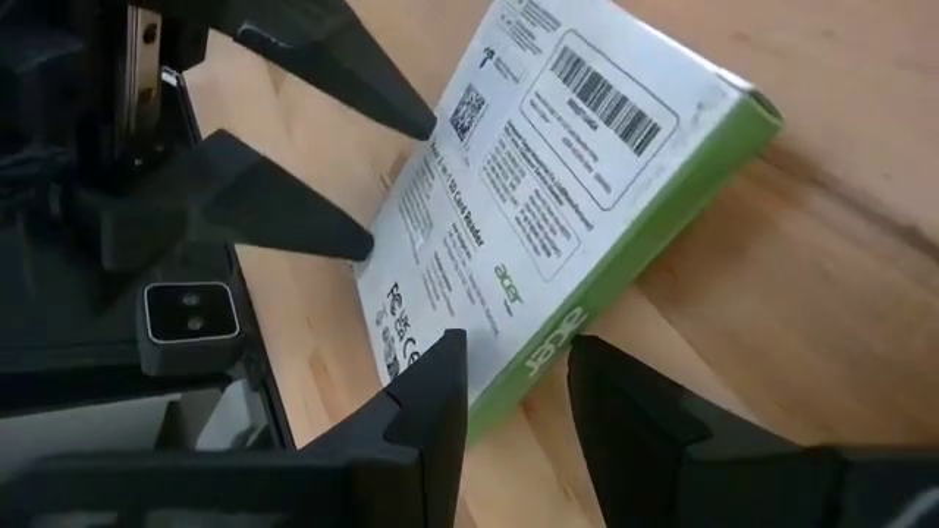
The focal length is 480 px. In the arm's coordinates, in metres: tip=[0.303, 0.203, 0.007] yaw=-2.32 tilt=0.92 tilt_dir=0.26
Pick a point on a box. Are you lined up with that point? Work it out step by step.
Box: pixel (597, 131)
Going straight down, the gripper lands at: (525, 349)
Offset right in the image: about 0.024 m
Offset up in the image: about 0.044 m
Image right, in the arm's axes = (cos(yaw), sin(yaw)) = (cos(-2.32), sin(-2.32)) = (-0.681, -0.732)
Image up, in the arm's axes = (-sin(yaw), cos(yaw)) = (0.732, -0.681)
Move = offset right * image right + offset up * image up = 0.024 * (-0.681, -0.732) + 0.044 * (0.732, -0.681) = (0.016, -0.048) m
New position = tip + move = (0.303, 0.203) + (0.016, -0.048) = (0.319, 0.155) m
Length of the move = sqrt(0.016^2 + (-0.048)^2) = 0.051 m
Lined up (within 0.02 m)? 0.051 >= 0.02, so no
